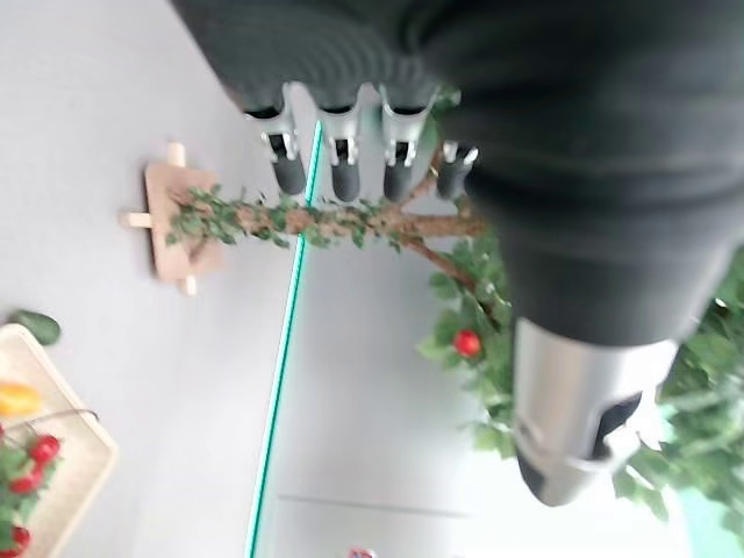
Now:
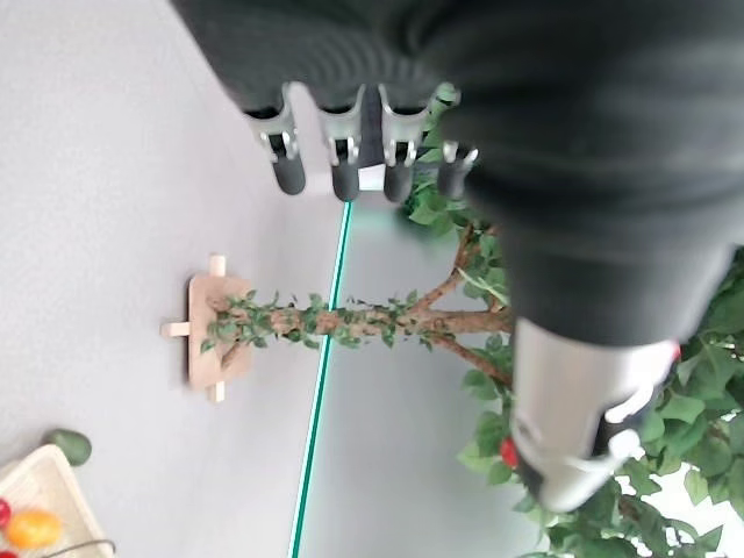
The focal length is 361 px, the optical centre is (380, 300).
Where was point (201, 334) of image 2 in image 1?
[165, 227]
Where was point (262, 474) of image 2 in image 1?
[238, 364]
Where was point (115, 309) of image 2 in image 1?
[66, 194]
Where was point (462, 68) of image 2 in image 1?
on the gripper
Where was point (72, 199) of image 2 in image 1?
[1, 64]
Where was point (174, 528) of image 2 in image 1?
[155, 404]
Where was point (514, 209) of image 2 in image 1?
on the gripper
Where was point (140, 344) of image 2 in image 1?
[98, 233]
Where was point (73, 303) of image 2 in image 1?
[19, 185]
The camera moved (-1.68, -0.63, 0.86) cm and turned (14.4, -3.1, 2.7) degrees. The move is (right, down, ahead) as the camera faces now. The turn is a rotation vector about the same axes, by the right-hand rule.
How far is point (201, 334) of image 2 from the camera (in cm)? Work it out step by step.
In image 1: (165, 227)
Lens distortion: small
Corrected for the turn = (165, 227) rotated by (-14.4, 3.1, -2.7) degrees = (193, 329)
Disparity in x = 193 - 201 = -8 px, too small to triangulate
Depth ≈ 50.5 cm
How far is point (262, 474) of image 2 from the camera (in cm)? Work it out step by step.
In image 1: (238, 364)
Lens distortion: small
Corrected for the turn = (238, 364) rotated by (-14.4, 3.1, -2.7) degrees = (255, 469)
Disparity in x = 255 - 262 = -7 px, too small to triangulate
Depth ≈ 72.9 cm
